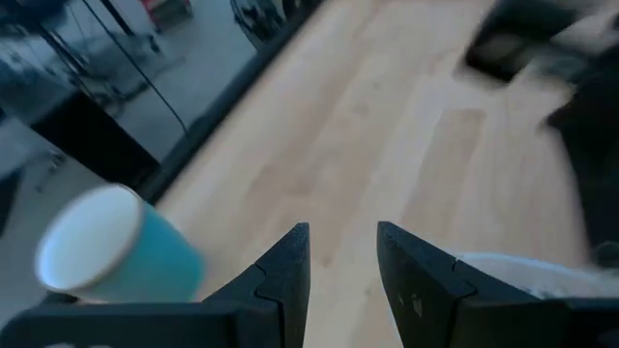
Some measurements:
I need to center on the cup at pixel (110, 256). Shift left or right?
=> left
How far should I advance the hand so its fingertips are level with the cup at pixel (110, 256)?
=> 109 mm
